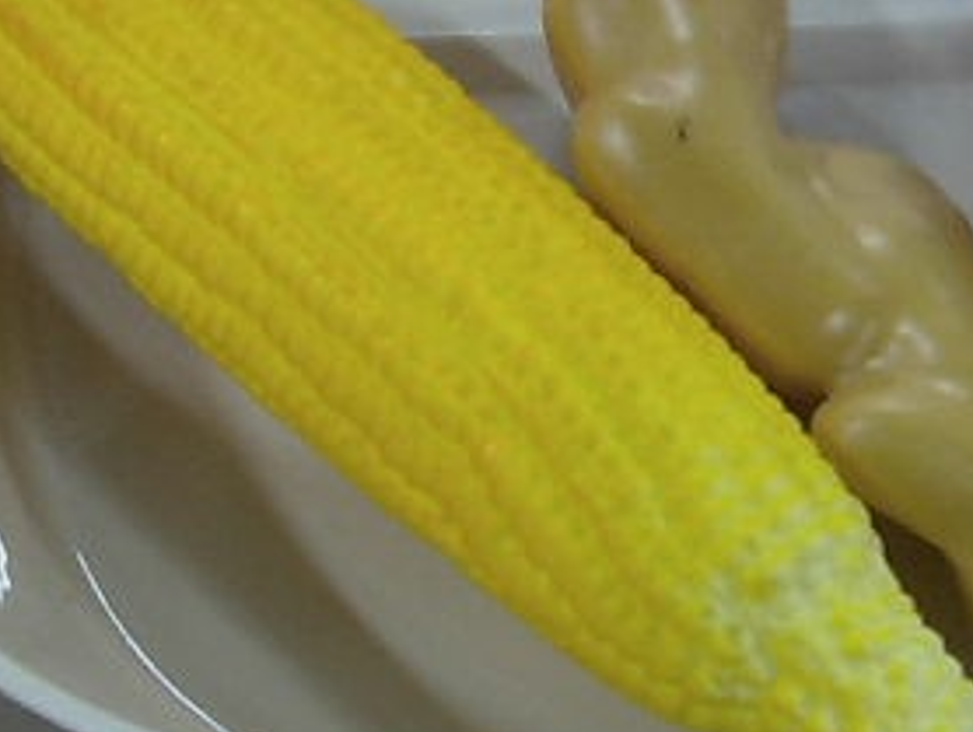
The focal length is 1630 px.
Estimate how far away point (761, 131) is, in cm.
18.4
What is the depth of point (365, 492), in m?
0.198
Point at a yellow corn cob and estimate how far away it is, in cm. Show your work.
Pixel: (302, 190)
Endpoints: (323, 448), (562, 183)
Size in pixels = √((562 − 323)² + (448 − 183)²) = 357 px
Real size ≈ 4.0 cm
Distance from the camera = focal length × real size ÷ size in pixels = 1630 × 4.0 ÷ 357 = 18.3 cm
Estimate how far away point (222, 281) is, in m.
0.184
